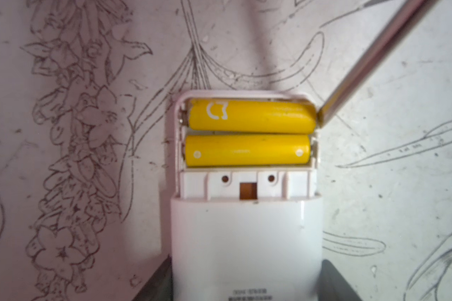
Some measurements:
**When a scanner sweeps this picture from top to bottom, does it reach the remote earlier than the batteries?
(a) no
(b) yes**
(a) no

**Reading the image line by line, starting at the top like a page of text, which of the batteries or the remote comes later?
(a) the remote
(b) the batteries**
(a) the remote

